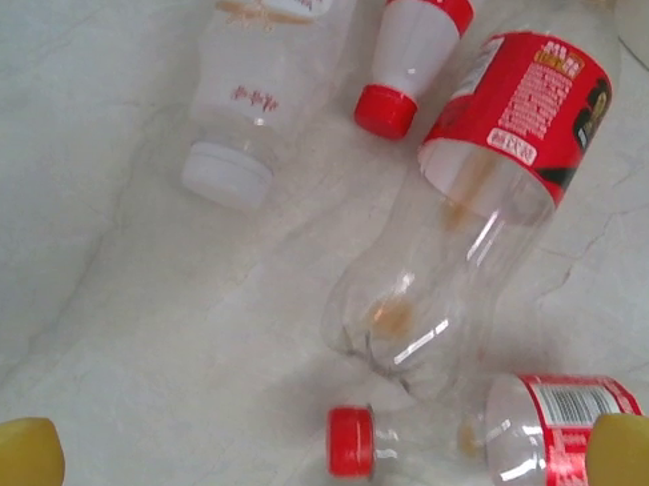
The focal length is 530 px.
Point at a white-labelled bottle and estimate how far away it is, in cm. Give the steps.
Pixel: (271, 41)
Edge pixels: (201, 35), (334, 74)
Span in the image = √((334 − 201)² + (74 − 35)²) = 139 px
Physical span ≈ 6.3 cm
Distance from the camera = focal length × physical span ÷ span in the image = 530 × 6.3 ÷ 139 = 24.0 cm
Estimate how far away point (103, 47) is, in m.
0.29
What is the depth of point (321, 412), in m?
0.26
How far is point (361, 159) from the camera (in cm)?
28.6
